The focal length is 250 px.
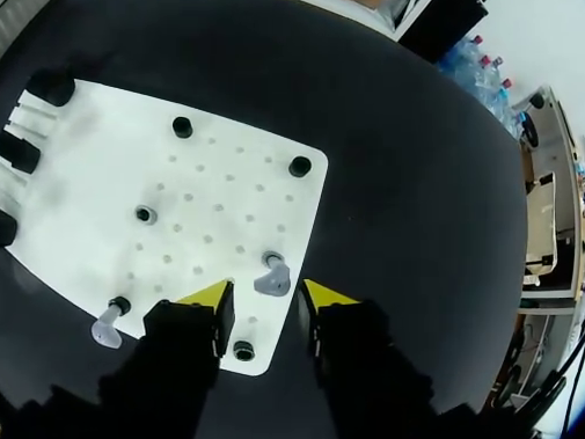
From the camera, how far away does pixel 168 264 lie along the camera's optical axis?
5.19 inches

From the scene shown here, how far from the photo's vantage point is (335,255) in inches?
6.42

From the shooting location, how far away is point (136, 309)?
12.2cm

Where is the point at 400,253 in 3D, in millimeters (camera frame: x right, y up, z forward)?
(84, -27, 177)

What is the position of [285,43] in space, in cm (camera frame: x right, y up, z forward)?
(-0.4, 15.4, 17.5)

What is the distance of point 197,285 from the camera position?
0.443ft

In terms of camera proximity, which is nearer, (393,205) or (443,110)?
(393,205)

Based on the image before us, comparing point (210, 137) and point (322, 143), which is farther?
point (322, 143)

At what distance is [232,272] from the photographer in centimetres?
14.1

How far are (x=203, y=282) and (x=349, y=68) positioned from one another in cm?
20.9

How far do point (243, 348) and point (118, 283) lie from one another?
0.086m

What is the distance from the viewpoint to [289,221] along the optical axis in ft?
0.504

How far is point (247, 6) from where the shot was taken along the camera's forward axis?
0.567 ft

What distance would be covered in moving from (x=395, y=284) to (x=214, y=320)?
5.66 inches

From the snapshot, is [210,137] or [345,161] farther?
[345,161]

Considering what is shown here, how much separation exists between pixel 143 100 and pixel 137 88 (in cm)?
2.0

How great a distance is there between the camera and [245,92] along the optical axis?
0.160 metres

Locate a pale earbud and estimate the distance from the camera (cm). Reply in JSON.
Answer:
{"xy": [273, 276], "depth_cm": 11.5}
